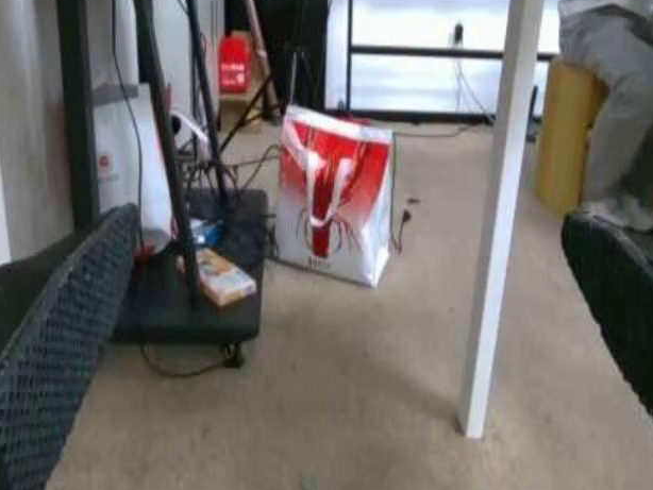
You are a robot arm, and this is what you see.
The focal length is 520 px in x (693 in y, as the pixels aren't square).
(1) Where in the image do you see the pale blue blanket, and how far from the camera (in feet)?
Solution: not in the image
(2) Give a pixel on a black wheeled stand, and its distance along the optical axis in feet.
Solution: [189, 303], 3.4 feet
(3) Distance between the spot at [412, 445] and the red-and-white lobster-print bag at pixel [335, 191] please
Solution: 1.8 feet
